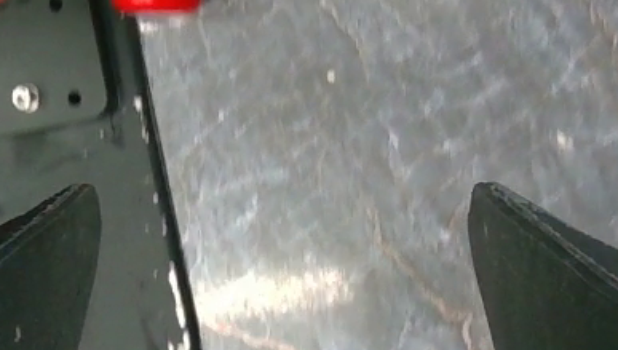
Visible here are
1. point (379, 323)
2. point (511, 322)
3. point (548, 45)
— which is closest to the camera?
point (511, 322)

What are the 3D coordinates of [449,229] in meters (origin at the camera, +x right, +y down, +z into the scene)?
(0.056, 0.021, 0.282)

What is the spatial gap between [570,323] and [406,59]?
188 mm

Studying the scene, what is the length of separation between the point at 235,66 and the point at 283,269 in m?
0.087

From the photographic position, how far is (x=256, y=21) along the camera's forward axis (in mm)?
280

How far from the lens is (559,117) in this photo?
0.269 meters

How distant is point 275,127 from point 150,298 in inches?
3.65

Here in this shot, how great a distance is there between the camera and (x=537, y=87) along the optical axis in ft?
0.882

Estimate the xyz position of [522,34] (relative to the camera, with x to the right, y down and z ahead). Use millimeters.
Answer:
(83, -55, 267)

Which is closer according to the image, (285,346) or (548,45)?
(548,45)

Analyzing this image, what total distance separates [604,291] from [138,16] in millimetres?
240

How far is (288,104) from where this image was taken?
0.283 meters

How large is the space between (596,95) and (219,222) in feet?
0.523

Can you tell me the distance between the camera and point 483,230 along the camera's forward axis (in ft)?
0.464

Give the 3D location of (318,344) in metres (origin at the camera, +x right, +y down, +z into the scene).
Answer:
(0.004, 0.070, 0.296)

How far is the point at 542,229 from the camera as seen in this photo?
113mm

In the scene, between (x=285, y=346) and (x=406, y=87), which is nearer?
(x=406, y=87)

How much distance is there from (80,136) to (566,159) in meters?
0.200

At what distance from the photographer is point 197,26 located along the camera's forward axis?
283 mm

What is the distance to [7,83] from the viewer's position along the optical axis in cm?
28.8

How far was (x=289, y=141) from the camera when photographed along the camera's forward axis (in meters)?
0.285

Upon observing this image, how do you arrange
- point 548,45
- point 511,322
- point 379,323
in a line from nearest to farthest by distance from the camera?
point 511,322 → point 548,45 → point 379,323

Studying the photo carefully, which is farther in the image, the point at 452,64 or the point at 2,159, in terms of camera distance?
the point at 2,159
